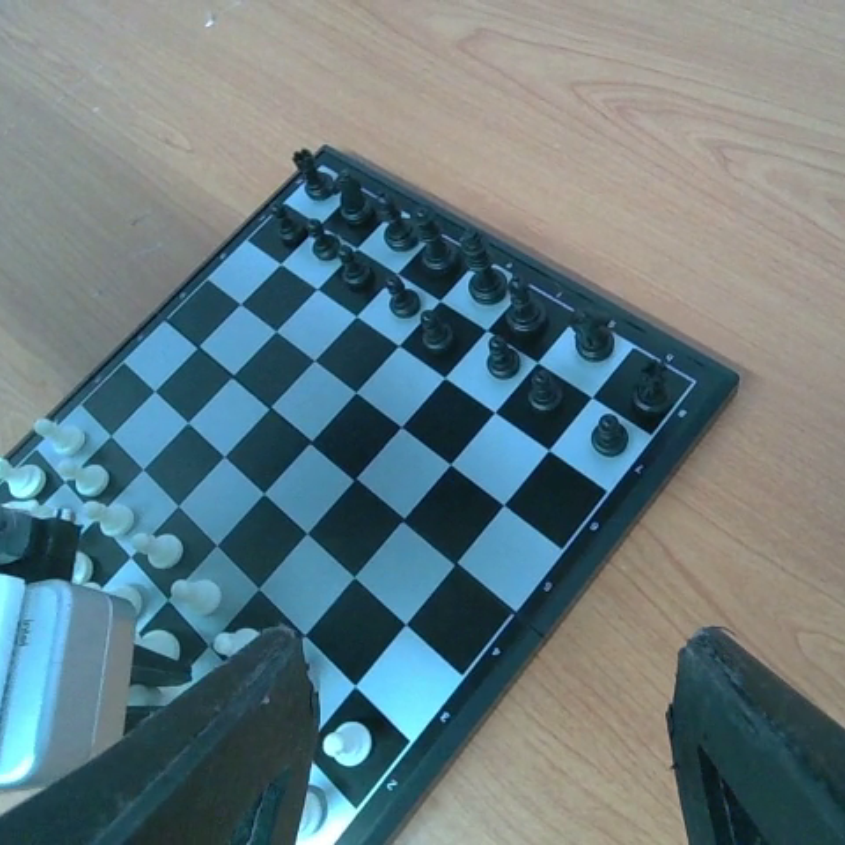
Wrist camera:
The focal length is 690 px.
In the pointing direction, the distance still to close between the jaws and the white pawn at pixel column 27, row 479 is 8.9 inches.
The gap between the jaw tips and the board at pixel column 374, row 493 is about 8.8 inches.
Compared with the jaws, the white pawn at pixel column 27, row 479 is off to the left.
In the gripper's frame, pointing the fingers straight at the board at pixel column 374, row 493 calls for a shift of 2.1 inches to the left and 3.7 inches down.
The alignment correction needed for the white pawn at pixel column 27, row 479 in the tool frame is 9.3 inches to the left and 4.2 inches down.
